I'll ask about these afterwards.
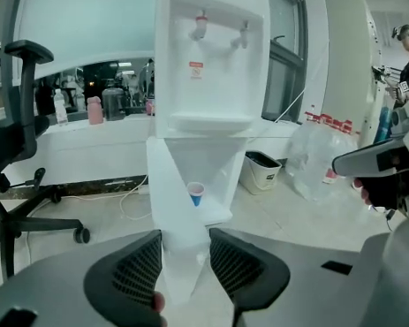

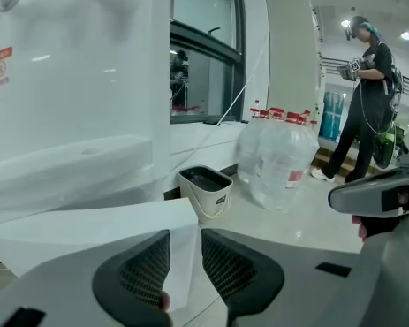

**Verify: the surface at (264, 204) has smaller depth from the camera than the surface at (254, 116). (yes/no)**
yes

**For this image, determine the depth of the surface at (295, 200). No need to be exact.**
Close to 78 centimetres.

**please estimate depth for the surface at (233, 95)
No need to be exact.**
132 centimetres, roughly.

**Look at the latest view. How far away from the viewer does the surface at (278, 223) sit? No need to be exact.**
The surface at (278, 223) sits about 60 centimetres away.

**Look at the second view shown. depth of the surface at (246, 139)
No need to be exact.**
Roughly 88 centimetres from the viewpoint.

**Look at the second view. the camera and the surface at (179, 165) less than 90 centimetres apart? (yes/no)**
yes

